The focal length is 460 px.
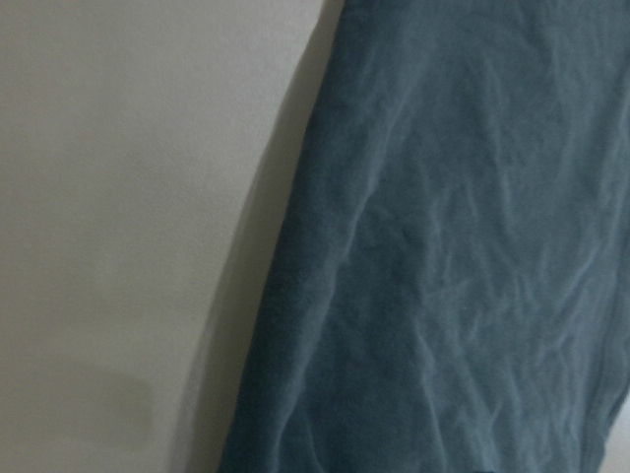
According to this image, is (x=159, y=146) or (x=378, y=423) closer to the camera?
(x=159, y=146)

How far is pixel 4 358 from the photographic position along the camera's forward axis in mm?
139

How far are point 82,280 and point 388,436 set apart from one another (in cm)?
15.4

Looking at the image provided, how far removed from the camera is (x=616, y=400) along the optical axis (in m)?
0.36

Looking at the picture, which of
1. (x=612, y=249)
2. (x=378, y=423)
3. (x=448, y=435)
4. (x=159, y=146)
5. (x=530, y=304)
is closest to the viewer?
(x=159, y=146)

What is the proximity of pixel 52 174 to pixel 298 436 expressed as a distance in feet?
0.45

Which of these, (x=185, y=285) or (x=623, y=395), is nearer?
(x=185, y=285)

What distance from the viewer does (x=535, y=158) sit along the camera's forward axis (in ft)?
0.94

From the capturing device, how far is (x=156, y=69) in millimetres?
161

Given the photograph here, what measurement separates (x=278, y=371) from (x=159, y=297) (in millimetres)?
57

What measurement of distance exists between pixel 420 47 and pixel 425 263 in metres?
0.10

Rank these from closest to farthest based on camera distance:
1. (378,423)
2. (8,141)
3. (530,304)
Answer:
(8,141) < (378,423) < (530,304)

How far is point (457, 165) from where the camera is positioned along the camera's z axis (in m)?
0.24

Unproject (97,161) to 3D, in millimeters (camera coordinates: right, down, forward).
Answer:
(-72, -26, 151)

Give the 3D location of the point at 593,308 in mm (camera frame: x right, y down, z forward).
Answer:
(204, 51, 336)

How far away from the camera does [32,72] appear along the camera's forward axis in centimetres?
14.1

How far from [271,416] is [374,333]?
61 millimetres

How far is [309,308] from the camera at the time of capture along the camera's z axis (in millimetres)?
192

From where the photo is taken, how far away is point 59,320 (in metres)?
0.15

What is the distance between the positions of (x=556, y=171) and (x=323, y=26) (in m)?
0.19

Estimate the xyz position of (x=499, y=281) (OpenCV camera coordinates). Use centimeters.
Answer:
(10.9, 2.5, 27.0)

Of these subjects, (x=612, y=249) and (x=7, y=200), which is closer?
(x=7, y=200)

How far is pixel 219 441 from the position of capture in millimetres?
177
